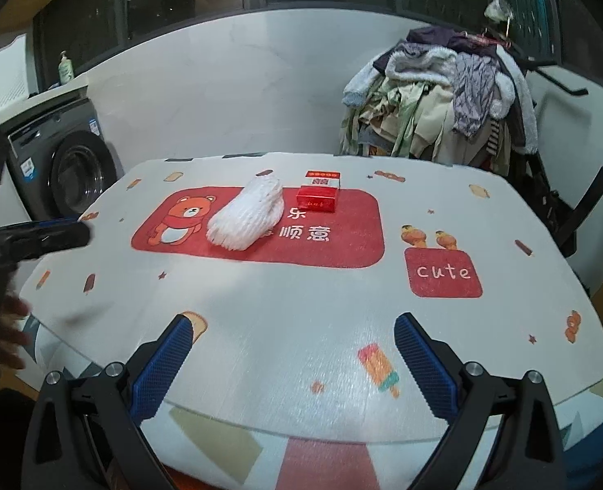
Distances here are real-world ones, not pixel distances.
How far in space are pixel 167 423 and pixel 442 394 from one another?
20.9cm

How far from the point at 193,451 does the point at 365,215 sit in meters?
0.345

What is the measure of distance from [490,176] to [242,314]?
0.585 meters

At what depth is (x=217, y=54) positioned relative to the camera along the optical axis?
2.737 feet

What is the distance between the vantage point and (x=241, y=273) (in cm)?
27.8

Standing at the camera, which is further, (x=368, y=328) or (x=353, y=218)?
(x=353, y=218)

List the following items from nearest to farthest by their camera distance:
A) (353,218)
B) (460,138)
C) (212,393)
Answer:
(212,393), (353,218), (460,138)

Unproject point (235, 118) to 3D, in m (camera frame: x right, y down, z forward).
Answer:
(-0.308, -0.599, 1.057)

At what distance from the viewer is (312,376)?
186 millimetres

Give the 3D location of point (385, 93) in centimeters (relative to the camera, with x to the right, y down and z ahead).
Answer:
(29.6, -52.5, 72.4)

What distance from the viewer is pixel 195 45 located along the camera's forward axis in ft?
2.566

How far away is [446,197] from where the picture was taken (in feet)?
1.238

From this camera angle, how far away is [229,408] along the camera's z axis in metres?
0.165

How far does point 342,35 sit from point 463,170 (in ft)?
2.856

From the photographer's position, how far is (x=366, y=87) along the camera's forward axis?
0.830 metres

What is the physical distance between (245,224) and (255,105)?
0.981m

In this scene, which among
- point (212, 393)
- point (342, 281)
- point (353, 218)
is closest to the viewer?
point (212, 393)

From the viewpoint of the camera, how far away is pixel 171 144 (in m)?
1.084

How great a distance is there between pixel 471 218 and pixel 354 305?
25.7 centimetres

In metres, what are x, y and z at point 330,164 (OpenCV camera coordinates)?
(0.059, -0.162, 0.488)

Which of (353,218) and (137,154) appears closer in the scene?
(353,218)

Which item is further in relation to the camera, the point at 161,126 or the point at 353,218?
the point at 161,126

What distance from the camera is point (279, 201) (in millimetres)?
343
